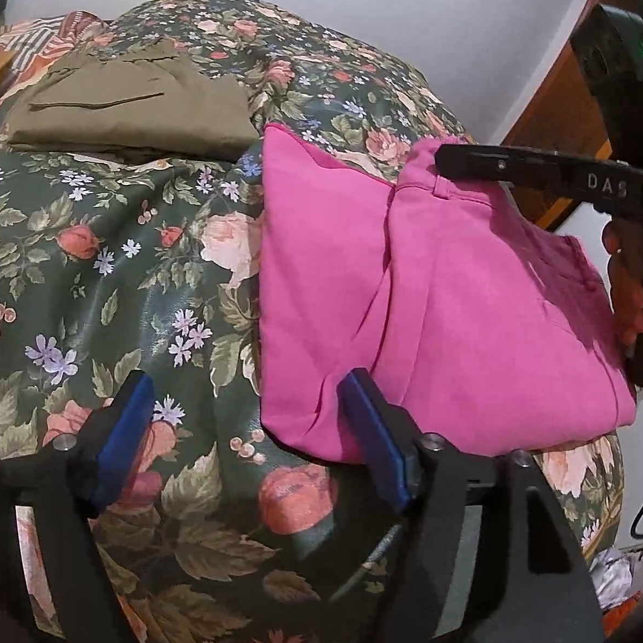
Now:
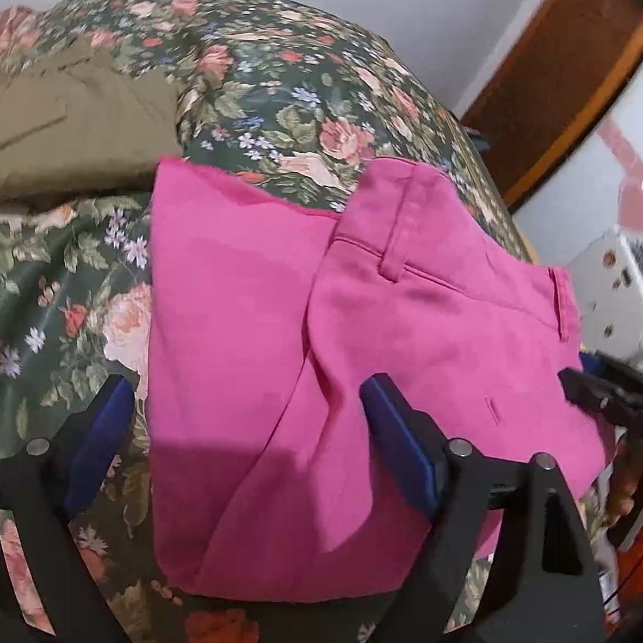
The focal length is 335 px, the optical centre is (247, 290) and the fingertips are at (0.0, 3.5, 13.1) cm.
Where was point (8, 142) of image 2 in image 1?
[112, 103]
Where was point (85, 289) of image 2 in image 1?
[179, 217]
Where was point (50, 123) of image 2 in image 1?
[149, 96]
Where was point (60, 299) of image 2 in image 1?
[156, 222]
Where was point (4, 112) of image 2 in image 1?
[103, 82]
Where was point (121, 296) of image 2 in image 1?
[218, 217]
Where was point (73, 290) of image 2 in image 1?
[168, 217]
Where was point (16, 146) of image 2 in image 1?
[119, 107]
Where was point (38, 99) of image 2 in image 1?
[134, 78]
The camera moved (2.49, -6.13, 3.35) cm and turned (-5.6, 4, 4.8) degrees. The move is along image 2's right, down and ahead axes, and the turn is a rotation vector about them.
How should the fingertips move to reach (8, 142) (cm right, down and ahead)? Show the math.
Match in image 1: (112, 103)
Lens distortion: large, but it has little effect on this depth
Corrected for the turn = (112, 103) rotated by (5.6, -4, -4.8) degrees = (56, 64)
Disparity in y = 64 - 142 = -78 px
Pixels from centre = 64 - 290 = -226 px
Depth = (focal length · move down - pixels from centre · move ahead) / disparity = (335 · (-6.13) - (-226) · 3.35) / (-78) = (-2053.55 - (-757.1)) / (-78) = -1296.45 / (-78) = 16.6 cm
Right of the camera ≈ -16.1 cm
Down from the camera ≈ -10.0 cm
Offset = (right, down, depth) - fingertips = (-16.1, -10.0, 16.6) - (0.0, 3.5, 13.1) = (-16.1, -13.5, 3.5) cm
Between the fingers? no
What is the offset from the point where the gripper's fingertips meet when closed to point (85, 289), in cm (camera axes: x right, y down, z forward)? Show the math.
Match in image 1: (179, 217)
Lens distortion: large, but it has little effect on this depth
Corrected for the turn = (179, 217) rotated by (5.6, -4, -4.8) degrees = (145, 188)
Disparity in y = 188 - 289 = -101 px
Pixels from centre = 188 - 290 = -102 px
Depth = (focal length · move down - pixels from centre · move ahead) / disparity = (335 · (-6.13) - (-102) · 3.35) / (-101) = (-2053.55 - (-341.7)) / (-101) = -1711.85 / (-101) = 16.9 cm
Right of the camera ≈ -8.9 cm
Down from the camera ≈ 0.0 cm
Offset = (right, down, depth) - fingertips = (-8.9, 0.0, 16.9) - (0.0, 3.5, 13.1) = (-8.9, -3.5, 3.8) cm
Between the fingers? no
